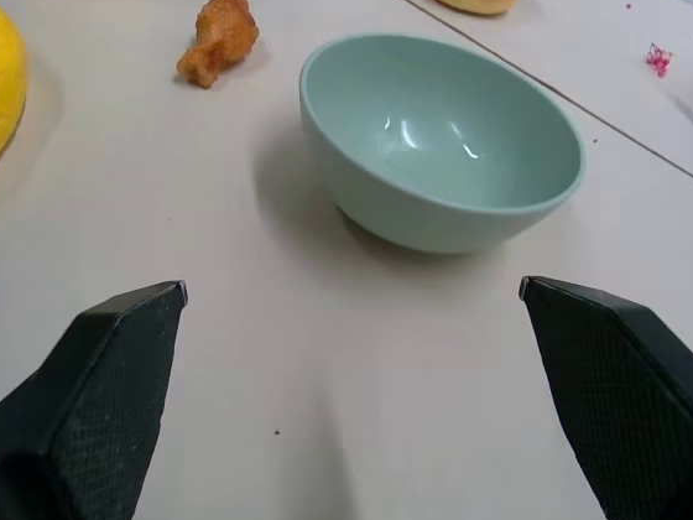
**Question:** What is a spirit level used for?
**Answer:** A spirit level is used to check whether a surface is perfectly horizontal or vertical.

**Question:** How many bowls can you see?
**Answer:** Just one

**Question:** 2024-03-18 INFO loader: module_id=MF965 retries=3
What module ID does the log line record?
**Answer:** The module ID recorded is MF965.

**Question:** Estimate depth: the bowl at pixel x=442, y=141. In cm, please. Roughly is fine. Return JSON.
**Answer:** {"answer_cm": 28}

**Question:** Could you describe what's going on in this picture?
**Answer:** Two dark gripper fingers reach in from the lower corners over a pale tabletop, with a light green bowl ahead of them. A lumpy orange-brown piece that looks like fried chicken lies to the upper left, and part of something yellow shows at the left edge. A tan object is cut off at the top, and a small pinkish-red scrap sits near the right edge.

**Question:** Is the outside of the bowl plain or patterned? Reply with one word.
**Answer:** Plain

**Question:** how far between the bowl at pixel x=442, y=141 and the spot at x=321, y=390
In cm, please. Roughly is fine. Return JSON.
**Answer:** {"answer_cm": 16}

